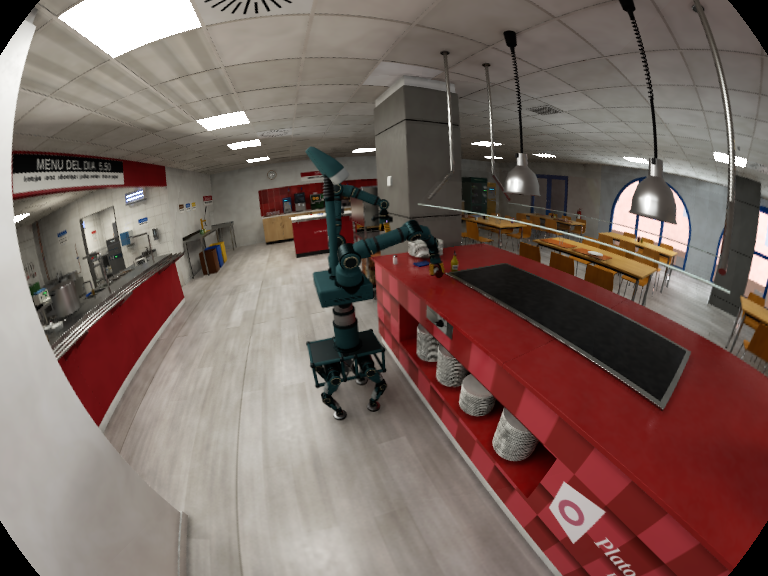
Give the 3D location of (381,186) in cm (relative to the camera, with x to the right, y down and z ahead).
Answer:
(-2.8, -114.5, 290.8)

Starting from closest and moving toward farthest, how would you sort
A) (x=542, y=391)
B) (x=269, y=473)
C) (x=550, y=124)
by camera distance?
(x=542, y=391) < (x=269, y=473) < (x=550, y=124)

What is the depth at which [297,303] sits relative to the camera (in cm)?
367.1

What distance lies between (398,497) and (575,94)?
361.6 centimetres

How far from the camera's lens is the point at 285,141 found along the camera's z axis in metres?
4.499

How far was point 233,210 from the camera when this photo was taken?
7.643 metres

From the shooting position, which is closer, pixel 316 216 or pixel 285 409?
pixel 285 409

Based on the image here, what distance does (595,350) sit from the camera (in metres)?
0.879

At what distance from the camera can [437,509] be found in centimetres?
108.4

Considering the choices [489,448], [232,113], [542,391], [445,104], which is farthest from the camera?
[232,113]

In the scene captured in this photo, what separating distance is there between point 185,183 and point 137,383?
16.898 ft

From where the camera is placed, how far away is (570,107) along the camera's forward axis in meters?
2.114

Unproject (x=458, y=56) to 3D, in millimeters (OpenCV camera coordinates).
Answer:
(567, -1763, 1473)

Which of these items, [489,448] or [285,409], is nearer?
[489,448]

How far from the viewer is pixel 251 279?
4.787 meters

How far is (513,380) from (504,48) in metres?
2.087

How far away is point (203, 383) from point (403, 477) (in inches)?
77.18

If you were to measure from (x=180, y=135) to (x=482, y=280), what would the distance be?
3.888 meters

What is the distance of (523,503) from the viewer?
832 millimetres

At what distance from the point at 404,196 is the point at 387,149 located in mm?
626

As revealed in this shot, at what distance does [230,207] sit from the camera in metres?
7.572

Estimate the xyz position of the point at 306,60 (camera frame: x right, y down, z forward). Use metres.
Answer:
(-0.579, -1.700, 1.460)

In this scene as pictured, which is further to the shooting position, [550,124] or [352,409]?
[550,124]
